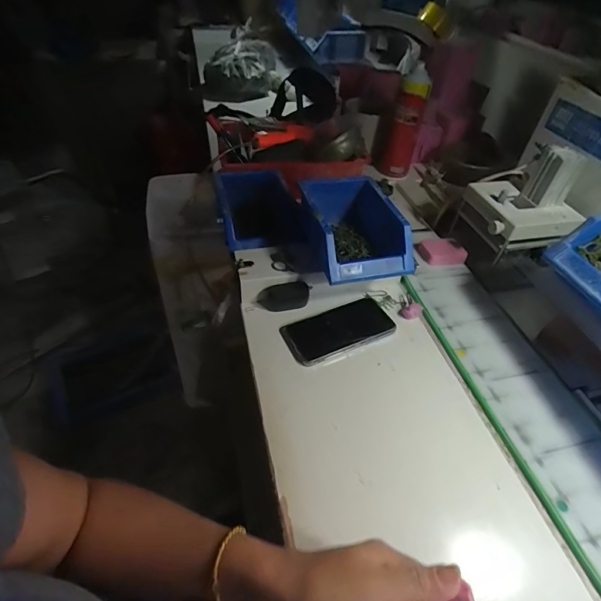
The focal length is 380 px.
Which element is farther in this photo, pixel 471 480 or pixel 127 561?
pixel 471 480

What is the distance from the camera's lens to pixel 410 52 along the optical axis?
1.093 metres

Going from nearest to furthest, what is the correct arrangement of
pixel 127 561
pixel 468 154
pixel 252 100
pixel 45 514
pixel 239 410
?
1. pixel 45 514
2. pixel 127 561
3. pixel 468 154
4. pixel 239 410
5. pixel 252 100

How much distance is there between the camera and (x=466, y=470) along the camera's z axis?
1.420 feet

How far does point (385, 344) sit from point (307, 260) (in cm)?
16.3

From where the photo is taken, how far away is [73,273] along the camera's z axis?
1609mm

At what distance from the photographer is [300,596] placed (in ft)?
0.821

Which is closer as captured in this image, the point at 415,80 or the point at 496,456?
the point at 496,456

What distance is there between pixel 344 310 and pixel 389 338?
7.5 centimetres

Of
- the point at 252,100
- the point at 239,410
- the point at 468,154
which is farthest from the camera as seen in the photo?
the point at 252,100

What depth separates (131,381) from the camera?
1.185 meters

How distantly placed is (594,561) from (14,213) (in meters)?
1.313

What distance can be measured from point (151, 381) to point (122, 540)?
3.022ft

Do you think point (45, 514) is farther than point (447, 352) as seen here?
No

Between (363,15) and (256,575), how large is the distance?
46.08 inches

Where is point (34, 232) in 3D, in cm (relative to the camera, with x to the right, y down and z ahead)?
(-74.9, -19.1, 106.5)

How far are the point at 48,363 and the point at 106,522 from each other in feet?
3.891

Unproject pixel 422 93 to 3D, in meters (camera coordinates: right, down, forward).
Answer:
(0.241, -0.410, 0.749)

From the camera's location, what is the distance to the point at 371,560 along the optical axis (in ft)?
0.876

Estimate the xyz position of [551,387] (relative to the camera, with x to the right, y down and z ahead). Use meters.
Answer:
(0.323, 0.112, 0.485)

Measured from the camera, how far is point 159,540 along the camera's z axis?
1.011 feet

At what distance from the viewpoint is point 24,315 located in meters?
1.647

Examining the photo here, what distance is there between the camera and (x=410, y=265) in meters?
0.521
